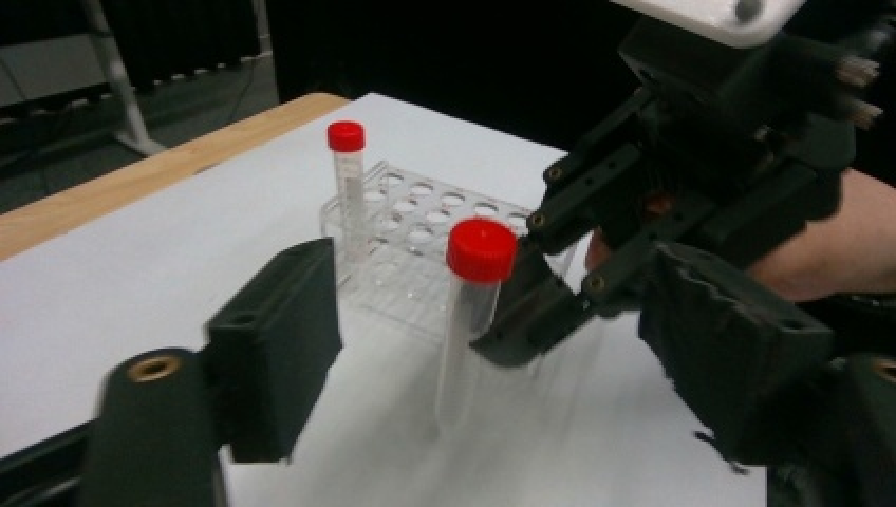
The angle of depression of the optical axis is 39°.
